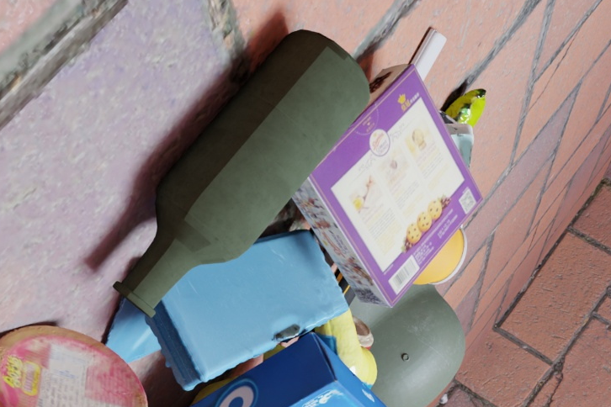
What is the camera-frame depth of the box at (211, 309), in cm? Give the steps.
Opposite edges: (113, 351), (320, 248)
Actual size across the view: about 19.0 cm
Size in pixels = sqrt((320 - 113)^2 + (351 - 248)^2) = 231 px
Focal length: about 770 px
Depth = focal length * actual size / size in pixels = 770 * 19.0 / 231 = 63.3 cm
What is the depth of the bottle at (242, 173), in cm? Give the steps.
Opposite edges: (342, 48), (131, 303)
Actual size across the view: about 21.4 cm
Size in pixels = sqrt((342 - 131)^2 + (303 - 48)^2) = 331 px
Depth = focal length * actual size / size in pixels = 770 * 21.4 / 331 = 49.8 cm
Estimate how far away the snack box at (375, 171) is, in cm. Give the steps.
Opposite edges: (413, 66), (386, 305)
Actual size across the view: about 20.1 cm
Size in pixels = sqrt((413 - 386)^2 + (305 - 66)^2) = 241 px
Depth = focal length * actual size / size in pixels = 770 * 20.1 / 241 = 64.2 cm
